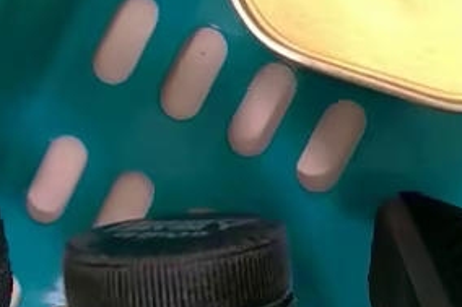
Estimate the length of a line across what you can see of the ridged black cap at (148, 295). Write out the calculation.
Actual size ≈ 3.6 cm
Edges: (67, 305), (290, 280)
Apparent size = √((290 − 67)² + (305 − 280)²) = 224 px
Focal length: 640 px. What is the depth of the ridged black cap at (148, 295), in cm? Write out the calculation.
Distance from the camera = focal length × actual size / apparent size = 640 × 3.6 / 224 = 10.3 cm
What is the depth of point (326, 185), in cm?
14.6
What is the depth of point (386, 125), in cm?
14.4
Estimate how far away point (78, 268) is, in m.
0.10
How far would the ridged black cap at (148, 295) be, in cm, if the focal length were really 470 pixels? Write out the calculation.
Distance from the camera = focal length × actual size / apparent size = 470 × 3.6 / 224 = 7.6 cm
